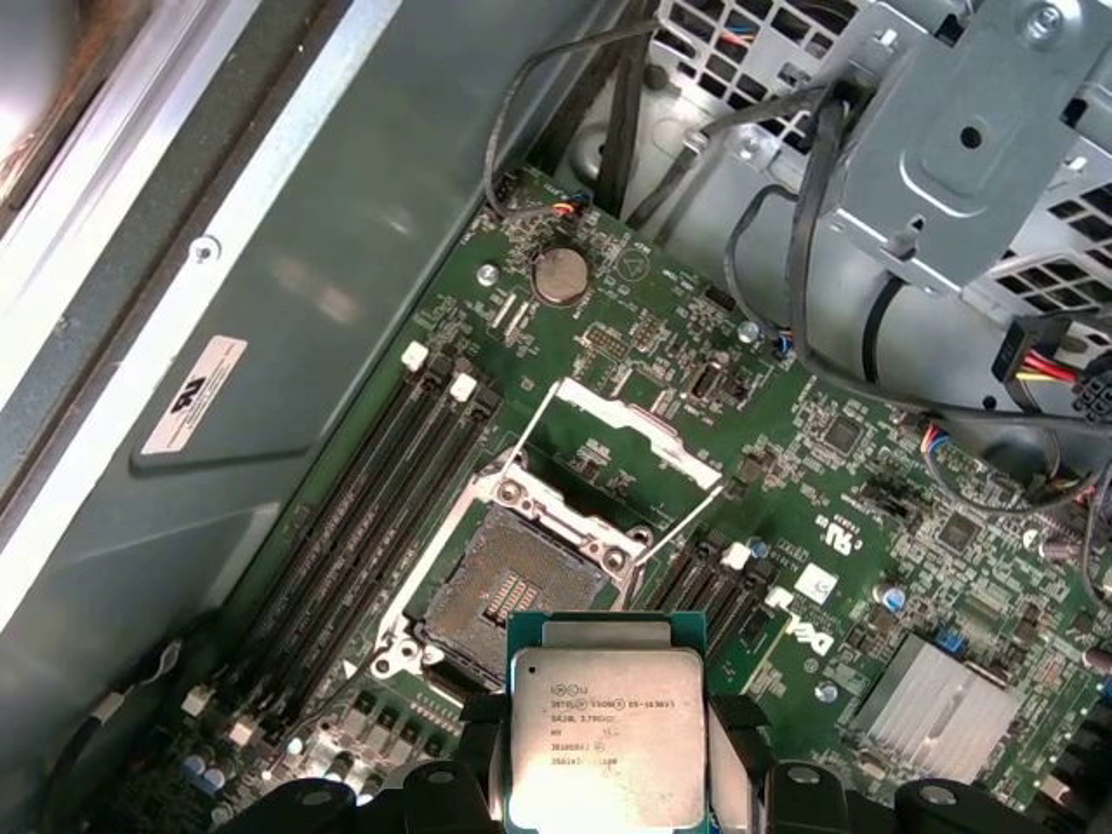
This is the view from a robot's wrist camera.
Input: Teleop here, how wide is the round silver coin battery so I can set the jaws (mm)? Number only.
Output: 21
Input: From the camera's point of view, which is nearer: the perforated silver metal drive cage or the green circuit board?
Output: perforated silver metal drive cage
